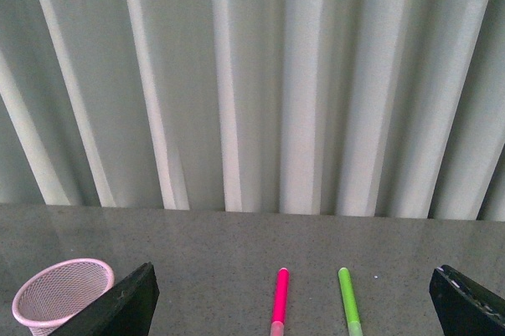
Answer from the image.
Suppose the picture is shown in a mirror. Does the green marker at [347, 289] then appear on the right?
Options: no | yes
no
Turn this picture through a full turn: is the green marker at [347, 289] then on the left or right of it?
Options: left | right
right
